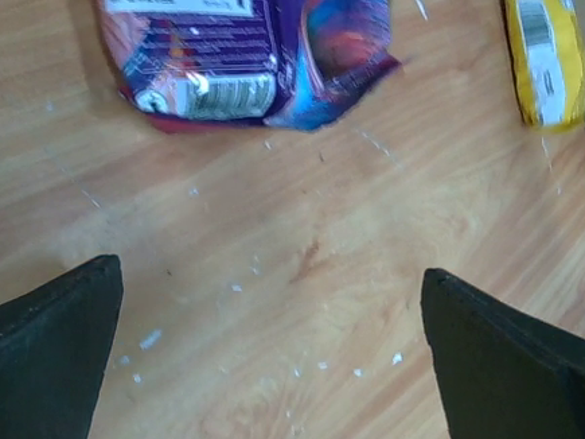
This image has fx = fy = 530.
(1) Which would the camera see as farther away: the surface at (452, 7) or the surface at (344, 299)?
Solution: The surface at (452, 7).
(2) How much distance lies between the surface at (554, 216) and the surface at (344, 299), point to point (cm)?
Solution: Approximately 19.6 cm.
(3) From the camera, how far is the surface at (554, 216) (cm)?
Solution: Approximately 35.4 cm.
